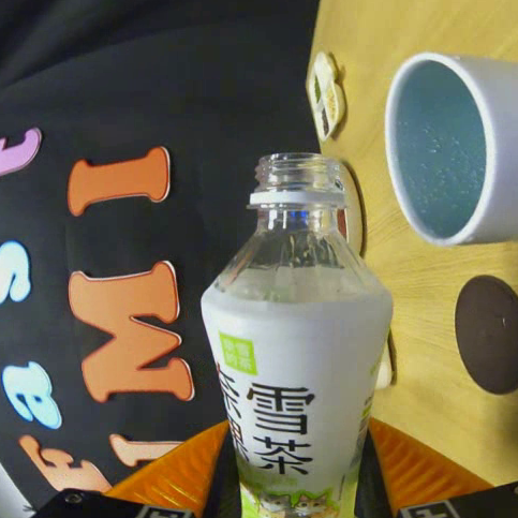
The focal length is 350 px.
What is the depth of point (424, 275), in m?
0.33
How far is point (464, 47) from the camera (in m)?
0.18
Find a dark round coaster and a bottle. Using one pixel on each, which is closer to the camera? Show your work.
Dark round coaster: pixel (490, 314), depth ~ 21.5 cm
Bottle: pixel (295, 300), depth ~ 8.7 cm
Compare the depths: 8.7 < 21.5
Answer: bottle
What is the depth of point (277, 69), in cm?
77.3
